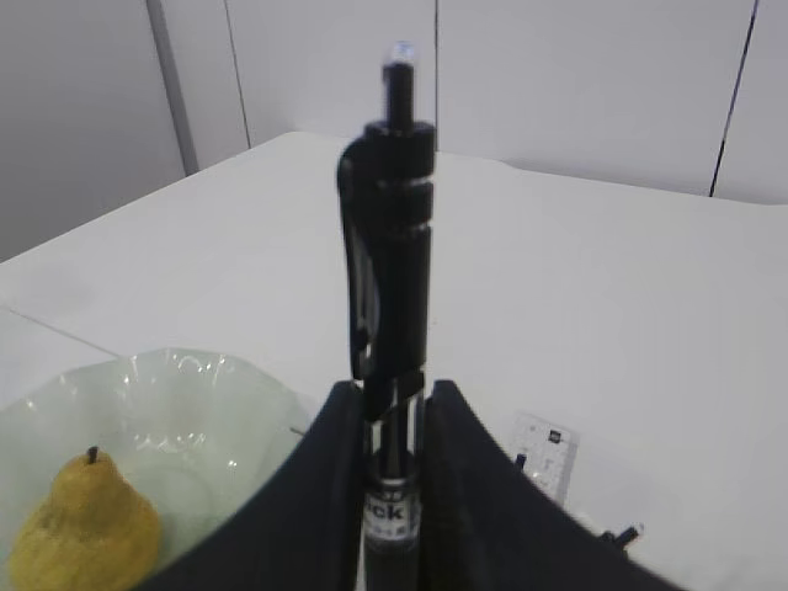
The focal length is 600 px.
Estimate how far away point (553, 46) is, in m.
0.792
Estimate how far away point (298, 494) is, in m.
0.078
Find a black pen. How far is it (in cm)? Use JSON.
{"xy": [387, 166], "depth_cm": 8.7}
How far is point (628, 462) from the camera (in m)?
0.416
